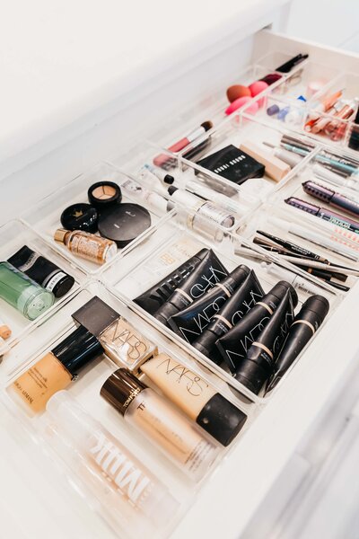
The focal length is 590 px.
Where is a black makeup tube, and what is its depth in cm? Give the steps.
Pixel: (299, 335)
Endpoints: (266, 393), (322, 296)
Span in the image = sqrt((322 - 266)**2 + (393 - 296)**2) = 112 px
Physical span ~ 11.7 cm
Distance from the camera = focal length * physical span / span in the image = 590 * 11.7 / 112 = 61.6 cm
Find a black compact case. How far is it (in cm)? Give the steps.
Pixel: (232, 164)
Endpoints: (197, 161), (264, 171)
Span in the image = sqrt((264 - 197)**2 + (171 - 161)**2) = 68 px
Physical span ~ 9.4 cm
Distance from the camera = focal length * physical span / span in the image = 590 * 9.4 / 68 = 81.6 cm
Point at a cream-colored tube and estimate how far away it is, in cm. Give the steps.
Pixel: (196, 398)
Endpoints: (149, 359), (238, 432)
Span in the image = sqrt((238 - 149)**2 + (432 - 359)**2) = 115 px
Physical span ~ 11.1 cm
Distance from the camera = focal length * physical span / span in the image = 590 * 11.1 / 115 = 56.9 cm
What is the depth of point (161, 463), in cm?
56.8
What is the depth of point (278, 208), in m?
0.773
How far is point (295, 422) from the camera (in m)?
0.490
